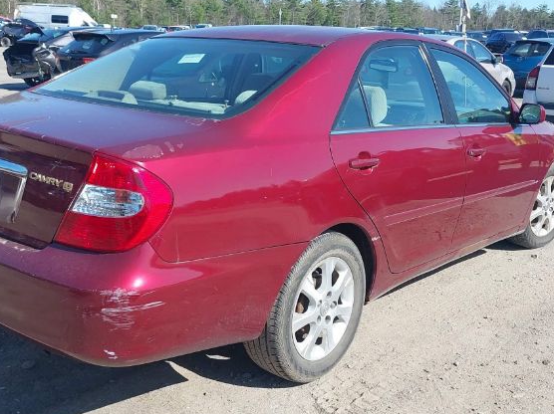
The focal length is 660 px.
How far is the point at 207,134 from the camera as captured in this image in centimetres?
278

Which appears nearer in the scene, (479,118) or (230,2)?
(479,118)

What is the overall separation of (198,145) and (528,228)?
3.63 meters

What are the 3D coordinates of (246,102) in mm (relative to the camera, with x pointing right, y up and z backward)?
(-143, 490, -3089)

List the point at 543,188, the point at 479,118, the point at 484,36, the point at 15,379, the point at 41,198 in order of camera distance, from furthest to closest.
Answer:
the point at 484,36
the point at 543,188
the point at 479,118
the point at 15,379
the point at 41,198

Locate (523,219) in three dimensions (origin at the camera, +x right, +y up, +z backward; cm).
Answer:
(189, -9, -518)

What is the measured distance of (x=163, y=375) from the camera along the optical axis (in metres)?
3.35

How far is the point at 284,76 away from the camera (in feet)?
10.6

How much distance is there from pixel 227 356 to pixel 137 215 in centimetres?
136

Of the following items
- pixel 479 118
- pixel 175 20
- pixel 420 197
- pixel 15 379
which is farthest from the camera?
pixel 175 20

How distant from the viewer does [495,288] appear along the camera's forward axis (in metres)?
4.76

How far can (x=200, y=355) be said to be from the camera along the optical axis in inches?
141

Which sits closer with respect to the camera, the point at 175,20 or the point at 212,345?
the point at 212,345

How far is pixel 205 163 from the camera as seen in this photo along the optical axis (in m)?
2.66

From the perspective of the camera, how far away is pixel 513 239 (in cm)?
562

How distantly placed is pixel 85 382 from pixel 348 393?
4.23 feet

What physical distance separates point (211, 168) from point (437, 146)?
1.74 metres

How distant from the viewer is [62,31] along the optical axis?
1896 cm

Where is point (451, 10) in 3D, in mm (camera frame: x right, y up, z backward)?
(20587, 23231, -79002)

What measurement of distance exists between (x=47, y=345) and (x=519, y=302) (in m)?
3.19

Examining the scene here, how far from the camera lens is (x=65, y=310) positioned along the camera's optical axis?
8.15 ft

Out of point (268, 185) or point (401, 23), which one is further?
point (401, 23)

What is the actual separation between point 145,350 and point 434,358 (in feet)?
5.88
